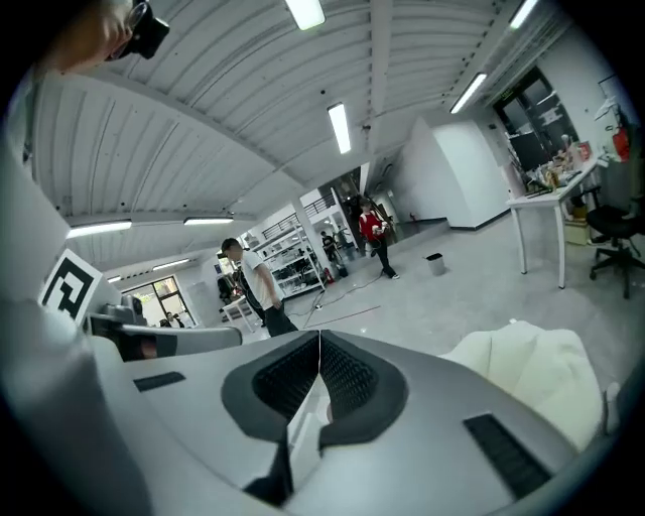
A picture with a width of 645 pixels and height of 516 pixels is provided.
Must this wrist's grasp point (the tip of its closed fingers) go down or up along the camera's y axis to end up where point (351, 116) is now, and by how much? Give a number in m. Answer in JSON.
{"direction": "up", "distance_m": 2.485}

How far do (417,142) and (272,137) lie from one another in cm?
343.1

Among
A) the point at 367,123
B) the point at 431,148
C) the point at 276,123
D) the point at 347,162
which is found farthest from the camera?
the point at 347,162

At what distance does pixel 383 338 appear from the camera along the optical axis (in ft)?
4.41

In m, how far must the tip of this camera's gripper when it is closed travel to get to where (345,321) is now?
2.05

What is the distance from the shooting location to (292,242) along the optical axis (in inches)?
165.69

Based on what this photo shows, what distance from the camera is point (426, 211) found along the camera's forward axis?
4125 millimetres

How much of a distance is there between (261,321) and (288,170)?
11.693ft

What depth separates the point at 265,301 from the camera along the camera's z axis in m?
1.51

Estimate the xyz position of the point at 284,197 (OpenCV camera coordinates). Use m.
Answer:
(-1.055, -1.849, 4.347)

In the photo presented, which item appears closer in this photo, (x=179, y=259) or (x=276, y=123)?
(x=276, y=123)

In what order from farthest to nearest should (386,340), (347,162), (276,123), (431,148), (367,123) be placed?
(347,162) → (431,148) → (367,123) → (276,123) → (386,340)

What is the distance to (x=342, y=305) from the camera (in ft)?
8.23

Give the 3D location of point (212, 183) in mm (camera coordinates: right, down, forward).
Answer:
(-1907, -1328, 2236)

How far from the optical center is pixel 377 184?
518.8 cm

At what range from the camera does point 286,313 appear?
10.983 feet

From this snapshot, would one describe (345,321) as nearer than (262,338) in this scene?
Yes

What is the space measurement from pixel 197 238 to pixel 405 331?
528.7 centimetres

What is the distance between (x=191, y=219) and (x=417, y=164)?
5462 millimetres

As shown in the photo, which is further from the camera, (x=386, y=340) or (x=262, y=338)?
(x=262, y=338)

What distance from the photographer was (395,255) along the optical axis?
368.2cm

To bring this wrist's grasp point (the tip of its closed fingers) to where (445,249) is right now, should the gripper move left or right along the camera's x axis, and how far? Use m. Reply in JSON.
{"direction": "right", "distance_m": 2.422}

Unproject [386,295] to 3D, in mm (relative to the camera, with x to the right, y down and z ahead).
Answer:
(973, 541, 2122)

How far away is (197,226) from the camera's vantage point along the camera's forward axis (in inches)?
126.65

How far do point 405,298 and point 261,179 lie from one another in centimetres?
329.8

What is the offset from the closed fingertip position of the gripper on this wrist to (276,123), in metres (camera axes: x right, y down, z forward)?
(-0.593, -1.930, 1.574)

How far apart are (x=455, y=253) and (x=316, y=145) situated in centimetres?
314.5
